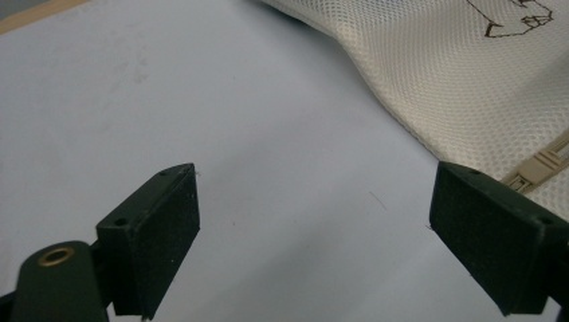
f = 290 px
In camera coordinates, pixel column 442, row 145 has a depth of 0.170 meters.
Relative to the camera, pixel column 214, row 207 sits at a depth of 0.170 meters.
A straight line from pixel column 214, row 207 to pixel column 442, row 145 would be 0.139 meters long.
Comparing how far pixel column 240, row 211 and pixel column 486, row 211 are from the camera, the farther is pixel column 240, row 211.
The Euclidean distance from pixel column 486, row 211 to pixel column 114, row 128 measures 0.232 meters.
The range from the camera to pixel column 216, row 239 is 0.159 meters.
